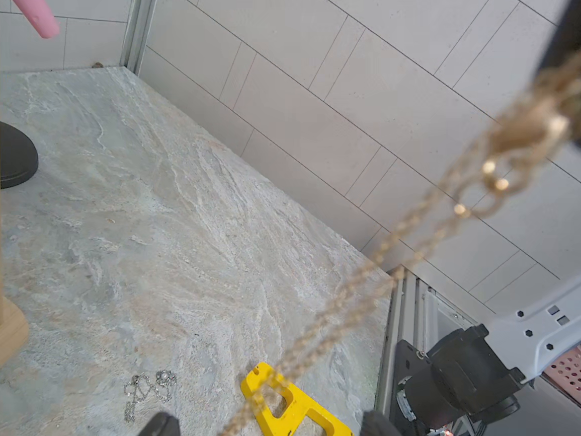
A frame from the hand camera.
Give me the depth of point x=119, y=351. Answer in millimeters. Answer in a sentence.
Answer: From the lens, point x=119, y=351 is about 310 mm away.
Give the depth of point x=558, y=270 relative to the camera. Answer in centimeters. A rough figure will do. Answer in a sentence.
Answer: Seen from the camera, point x=558, y=270 lies at a depth of 62 cm.
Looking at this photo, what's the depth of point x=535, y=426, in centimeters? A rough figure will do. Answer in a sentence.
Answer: Point x=535, y=426 is at a depth of 56 cm.
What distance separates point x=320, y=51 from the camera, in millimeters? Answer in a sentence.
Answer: From where the picture was taken, point x=320, y=51 is about 614 mm away.
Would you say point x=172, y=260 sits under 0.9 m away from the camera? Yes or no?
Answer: yes
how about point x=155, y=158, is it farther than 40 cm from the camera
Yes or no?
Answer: yes
